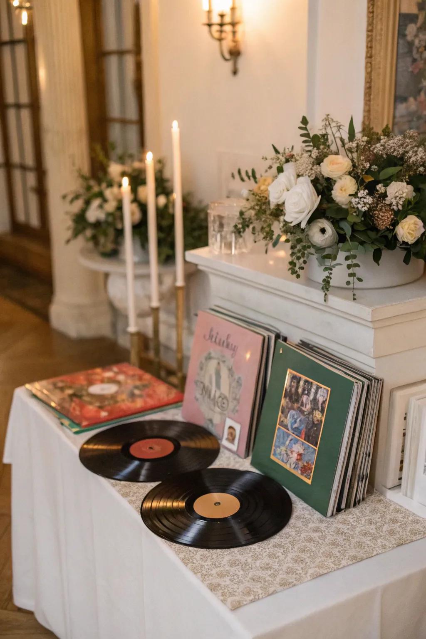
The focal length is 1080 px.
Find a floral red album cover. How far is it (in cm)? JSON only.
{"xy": [105, 394], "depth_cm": 256.4}
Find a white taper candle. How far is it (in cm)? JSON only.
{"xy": [178, 204], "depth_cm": 273.6}
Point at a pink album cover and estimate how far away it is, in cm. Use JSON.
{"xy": [223, 380], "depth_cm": 234.1}
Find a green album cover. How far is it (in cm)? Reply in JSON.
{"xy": [303, 425], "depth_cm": 212.5}
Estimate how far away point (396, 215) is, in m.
2.019
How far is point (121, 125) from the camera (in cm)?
483.1
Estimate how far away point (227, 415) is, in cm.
233.3
